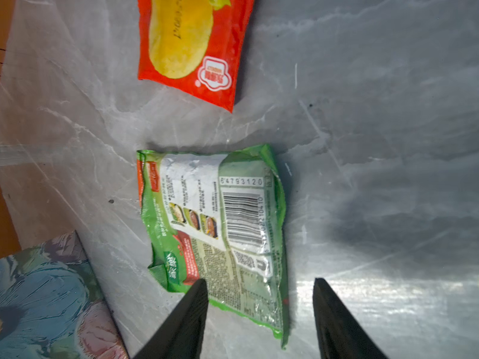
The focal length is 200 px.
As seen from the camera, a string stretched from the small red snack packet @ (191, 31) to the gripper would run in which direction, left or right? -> Right
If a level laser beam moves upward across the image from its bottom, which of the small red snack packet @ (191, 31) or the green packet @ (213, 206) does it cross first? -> The green packet
